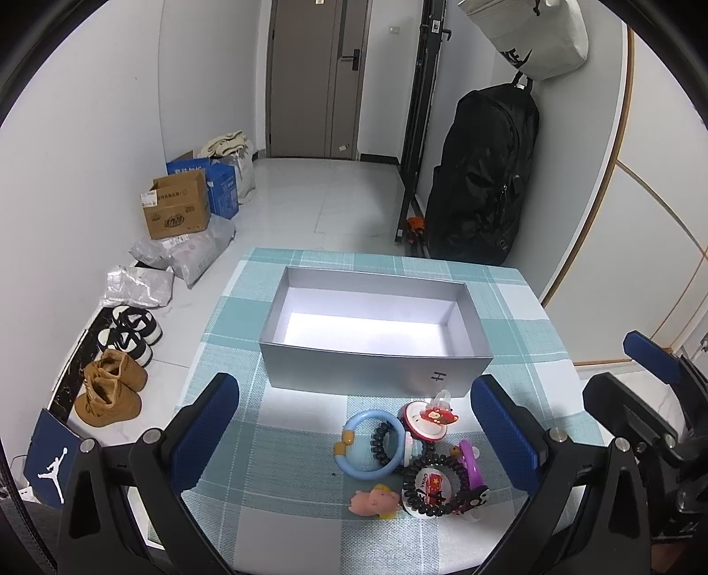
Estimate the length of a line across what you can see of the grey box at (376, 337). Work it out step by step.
True span ≈ 11.6 cm
Opposite edges: (372, 396), (381, 274)
Apparent span = √((381 - 372)² + (396 - 274)²) = 122 px
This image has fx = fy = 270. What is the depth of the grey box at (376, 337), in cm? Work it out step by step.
Distance from the camera = focal length · true span / apparent span = 270 · 11.6 / 122 = 25.7 cm
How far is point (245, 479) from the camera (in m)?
0.164
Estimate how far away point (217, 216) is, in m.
1.109
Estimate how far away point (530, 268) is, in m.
0.481
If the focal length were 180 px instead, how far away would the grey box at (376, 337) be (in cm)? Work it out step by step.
Distance from the camera = focal length · true span / apparent span = 180 · 11.6 / 122 = 17.1 cm
